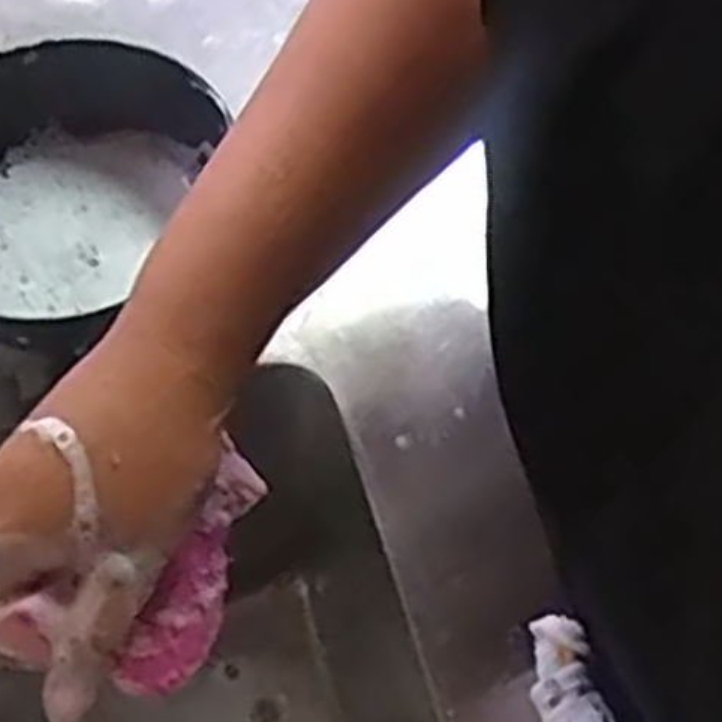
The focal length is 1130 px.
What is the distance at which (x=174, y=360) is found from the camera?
1.223ft

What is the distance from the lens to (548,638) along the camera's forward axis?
1.265 ft

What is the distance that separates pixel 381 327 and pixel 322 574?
260mm

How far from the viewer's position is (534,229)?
282 millimetres

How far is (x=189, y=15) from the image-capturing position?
616mm

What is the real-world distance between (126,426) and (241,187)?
0.087 metres

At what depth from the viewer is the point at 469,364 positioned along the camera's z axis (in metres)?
0.515

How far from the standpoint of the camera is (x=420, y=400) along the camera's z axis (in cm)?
50.6

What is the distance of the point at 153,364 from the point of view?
374 millimetres

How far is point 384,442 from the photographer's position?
497 millimetres

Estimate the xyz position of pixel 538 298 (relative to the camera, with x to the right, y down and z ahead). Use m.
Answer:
(0.045, -0.016, 0.282)

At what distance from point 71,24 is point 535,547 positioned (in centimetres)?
37.1

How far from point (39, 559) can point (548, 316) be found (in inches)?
7.68

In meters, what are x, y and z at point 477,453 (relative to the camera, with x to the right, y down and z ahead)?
(0.051, 0.040, 0.493)

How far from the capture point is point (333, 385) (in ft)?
1.658

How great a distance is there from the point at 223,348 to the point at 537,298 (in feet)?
0.425

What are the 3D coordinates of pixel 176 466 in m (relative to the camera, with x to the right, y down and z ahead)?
(-0.060, 0.034, 0.373)

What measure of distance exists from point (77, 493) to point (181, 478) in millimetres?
33
